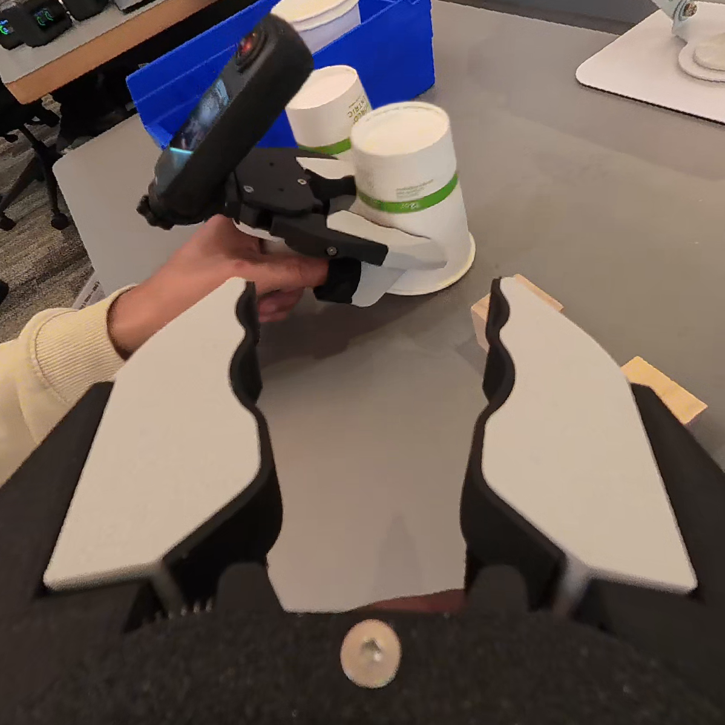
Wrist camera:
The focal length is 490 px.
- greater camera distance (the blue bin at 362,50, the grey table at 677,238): the blue bin
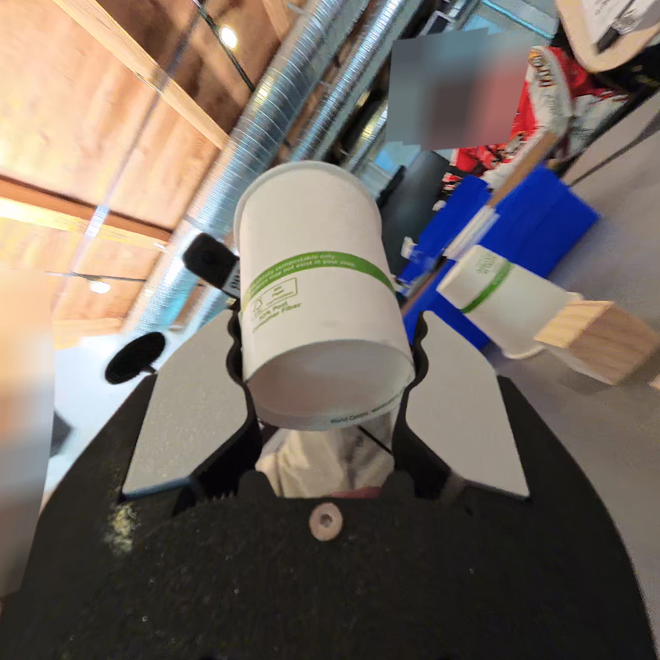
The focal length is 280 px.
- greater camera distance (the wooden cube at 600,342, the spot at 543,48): the spot at 543,48
